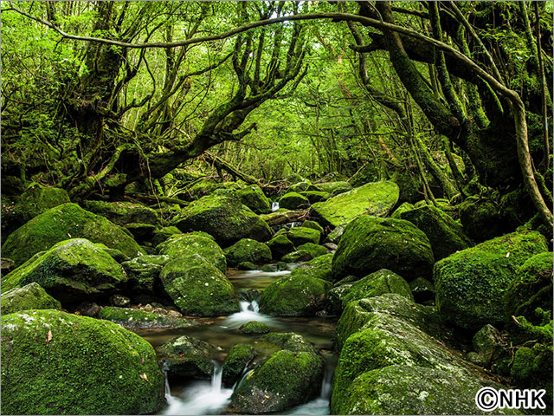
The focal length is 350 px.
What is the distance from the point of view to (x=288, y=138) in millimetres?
18984

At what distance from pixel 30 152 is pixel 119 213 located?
3093 millimetres

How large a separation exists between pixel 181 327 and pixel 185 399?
186 centimetres

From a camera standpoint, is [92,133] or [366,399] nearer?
[366,399]

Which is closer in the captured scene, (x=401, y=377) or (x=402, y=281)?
(x=401, y=377)

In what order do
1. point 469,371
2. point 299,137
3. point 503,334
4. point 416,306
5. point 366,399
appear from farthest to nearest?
point 299,137 > point 416,306 > point 503,334 > point 469,371 > point 366,399

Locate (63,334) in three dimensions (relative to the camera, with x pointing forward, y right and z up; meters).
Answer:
(3.37, -2.05, -1.21)

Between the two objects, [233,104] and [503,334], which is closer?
[503,334]

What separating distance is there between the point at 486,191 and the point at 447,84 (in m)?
1.87

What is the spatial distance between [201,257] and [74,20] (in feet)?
19.8

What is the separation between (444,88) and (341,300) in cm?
387

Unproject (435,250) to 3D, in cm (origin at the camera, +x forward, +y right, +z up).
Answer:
(702, 318, -84)

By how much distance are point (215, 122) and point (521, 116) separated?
8930 millimetres

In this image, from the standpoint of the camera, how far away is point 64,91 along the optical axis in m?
9.84

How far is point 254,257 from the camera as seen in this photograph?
1094cm

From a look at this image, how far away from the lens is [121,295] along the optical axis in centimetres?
654

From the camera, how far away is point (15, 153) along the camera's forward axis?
411 inches

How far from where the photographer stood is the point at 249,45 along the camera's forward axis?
1041 centimetres

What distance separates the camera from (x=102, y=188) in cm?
1129

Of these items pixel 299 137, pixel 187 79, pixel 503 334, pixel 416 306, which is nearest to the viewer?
pixel 503 334

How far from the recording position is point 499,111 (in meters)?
4.89

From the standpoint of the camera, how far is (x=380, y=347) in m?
3.22

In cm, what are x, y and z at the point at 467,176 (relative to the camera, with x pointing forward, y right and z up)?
(810, 439, 73)
